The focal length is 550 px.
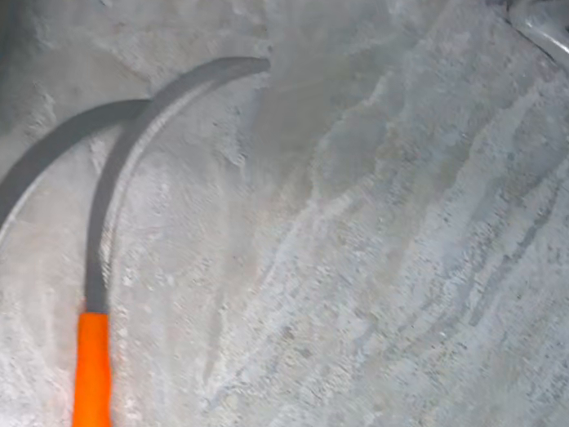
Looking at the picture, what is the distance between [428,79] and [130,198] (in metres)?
0.193

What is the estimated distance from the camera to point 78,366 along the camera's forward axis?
0.887 ft

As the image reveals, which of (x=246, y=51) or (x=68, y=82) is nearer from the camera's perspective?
(x=68, y=82)

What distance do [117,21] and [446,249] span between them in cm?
22.5

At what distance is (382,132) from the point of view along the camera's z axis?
0.357m

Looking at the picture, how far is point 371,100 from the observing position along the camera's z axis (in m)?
0.357

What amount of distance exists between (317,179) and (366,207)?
0.032 meters

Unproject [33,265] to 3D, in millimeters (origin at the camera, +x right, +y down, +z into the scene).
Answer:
(-130, 27, 272)

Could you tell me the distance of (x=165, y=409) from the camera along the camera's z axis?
294 mm

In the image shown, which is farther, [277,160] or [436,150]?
[436,150]

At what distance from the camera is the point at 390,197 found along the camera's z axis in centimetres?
35.5

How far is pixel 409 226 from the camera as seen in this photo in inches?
14.06

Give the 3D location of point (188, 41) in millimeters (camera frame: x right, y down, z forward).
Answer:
(-55, -94, 318)

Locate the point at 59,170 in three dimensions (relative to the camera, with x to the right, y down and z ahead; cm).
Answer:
(-12.0, -2.1, 28.2)

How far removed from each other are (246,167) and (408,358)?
0.132 metres

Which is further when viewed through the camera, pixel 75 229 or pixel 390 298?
pixel 390 298

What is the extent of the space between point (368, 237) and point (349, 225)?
0.040 ft

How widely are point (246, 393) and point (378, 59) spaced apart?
0.650 ft

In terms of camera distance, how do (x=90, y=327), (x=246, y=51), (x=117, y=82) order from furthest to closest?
1. (x=246, y=51)
2. (x=117, y=82)
3. (x=90, y=327)

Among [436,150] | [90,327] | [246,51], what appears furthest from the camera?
[436,150]

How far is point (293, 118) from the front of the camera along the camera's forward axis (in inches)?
13.29

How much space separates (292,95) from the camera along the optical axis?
33.9 cm

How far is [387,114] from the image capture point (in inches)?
14.15
